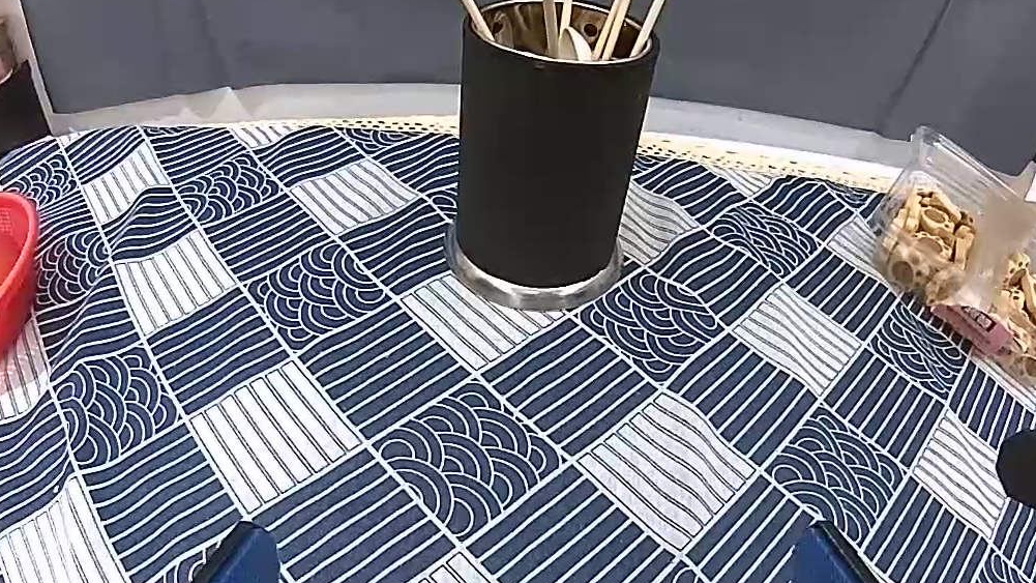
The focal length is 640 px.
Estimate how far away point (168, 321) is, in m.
0.360
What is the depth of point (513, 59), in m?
0.287
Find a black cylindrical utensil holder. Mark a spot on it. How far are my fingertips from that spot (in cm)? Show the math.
Where the fingertips would meet: at (527, 516), depth ~ 13.1 cm
Black cylindrical utensil holder: at (552, 161), depth ~ 32.5 cm
Ahead = object depth - fingertip depth = 32.5 - 13.1 = 19.4 cm
Right of the fingertips ~ 1.3 cm
Down from the fingertips ~ -13.4 cm
Straight-line distance = sqrt(ahead**2 + right**2 + down**2) = sqrt(19.4**2 + 1.3**2 + (-13.4)**2) = 23.6 cm
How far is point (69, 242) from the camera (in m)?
0.393
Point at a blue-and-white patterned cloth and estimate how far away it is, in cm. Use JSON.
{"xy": [451, 461], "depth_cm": 32.2}
